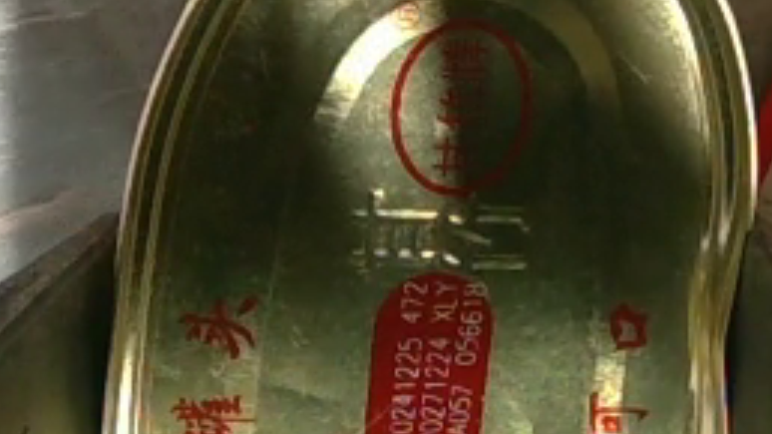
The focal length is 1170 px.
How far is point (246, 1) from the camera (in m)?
0.11
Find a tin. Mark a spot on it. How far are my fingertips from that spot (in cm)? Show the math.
Where the fingertips would meet: pixel (424, 233), depth ~ 14.9 cm
Tin: pixel (441, 181), depth ~ 11.7 cm
Forward = object depth - fingertip depth = 11.7 - 14.9 = -3.2 cm
Right of the fingertips ~ 0.2 cm
Down from the fingertips ~ -0.9 cm
Total distance = sqrt(forward**2 + right**2 + down**2) = sqrt((-3.2)**2 + 0.2**2 + (-0.9)**2) = 3.3 cm
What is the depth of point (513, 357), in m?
0.12
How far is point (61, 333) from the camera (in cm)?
11.0
